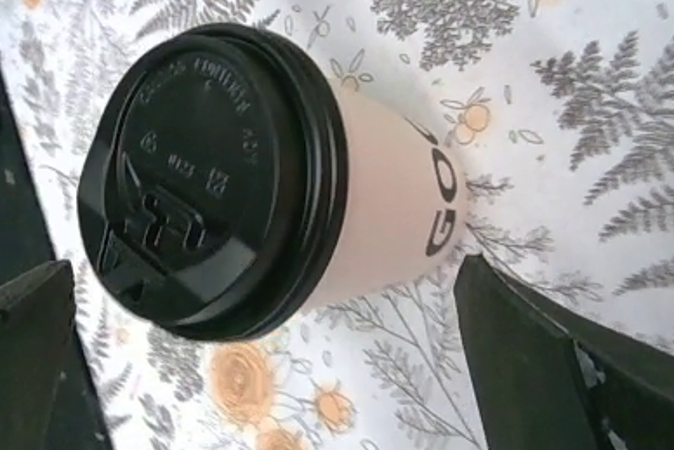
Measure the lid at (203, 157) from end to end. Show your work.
Physical size ≈ 7.6 cm
Opposite edges: (156, 323), (237, 42)
Size in pixels = √((237 − 156)² + (323 − 42)²) = 292 px
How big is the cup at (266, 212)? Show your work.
Physical size ≈ 9.9 cm
Opposite edges: (106, 110), (381, 286)
Size in pixels = √((381 − 106)² + (286 − 110)²) = 326 px
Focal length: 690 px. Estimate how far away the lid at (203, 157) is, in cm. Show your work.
Distance from the camera = focal length × physical size / size in pixels = 690 × 7.6 / 292 = 18.0 cm
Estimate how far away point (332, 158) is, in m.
0.16
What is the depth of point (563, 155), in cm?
23.3
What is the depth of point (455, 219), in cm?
24.3
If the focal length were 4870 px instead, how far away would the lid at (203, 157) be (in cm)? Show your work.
Distance from the camera = focal length × physical size / size in pixels = 4870 × 7.6 / 292 = 126.8 cm
